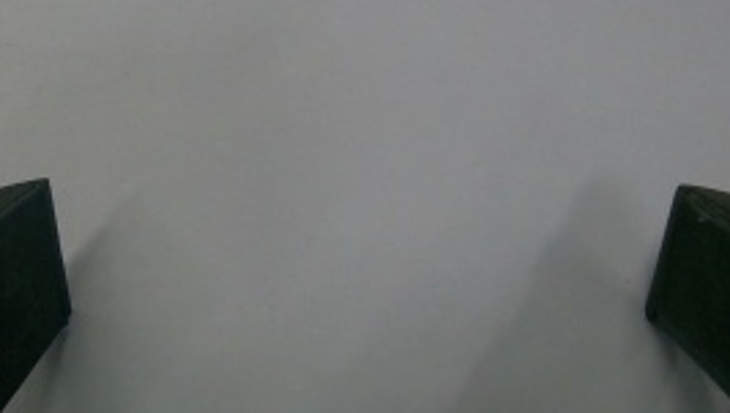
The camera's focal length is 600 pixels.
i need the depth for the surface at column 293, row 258 Roughly 10.2 centimetres.
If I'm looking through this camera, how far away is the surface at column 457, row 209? Roughly 10.8 centimetres.
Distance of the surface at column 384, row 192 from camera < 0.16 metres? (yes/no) Yes.
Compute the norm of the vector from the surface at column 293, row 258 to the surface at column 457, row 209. Roughly 3.1 centimetres.
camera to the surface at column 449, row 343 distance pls Roughly 9.8 centimetres.
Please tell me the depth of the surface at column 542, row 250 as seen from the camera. Roughly 10.6 centimetres.
